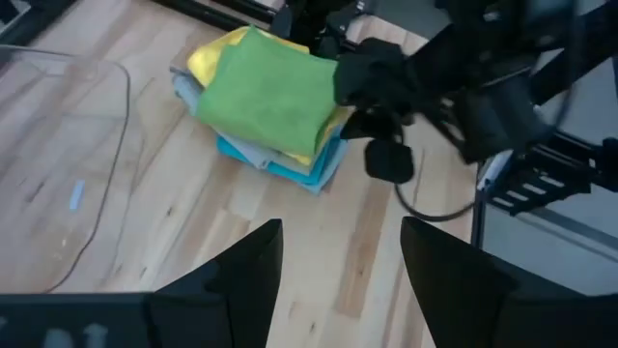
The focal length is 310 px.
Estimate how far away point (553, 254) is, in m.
1.461
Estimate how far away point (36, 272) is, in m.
0.348
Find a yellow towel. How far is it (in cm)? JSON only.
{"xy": [203, 61], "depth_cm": 39.1}
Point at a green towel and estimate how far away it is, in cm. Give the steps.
Position in the image: (266, 100)
Edges: (218, 71), (328, 117)
Size in the image = √((328 − 218)² + (117 − 71)²) = 119 px
Actual size ≈ 14.5 cm
Depth = focal length × actual size / size in the image = 310 × 14.5 / 119 = 37.8 cm
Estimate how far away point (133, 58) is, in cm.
48.6
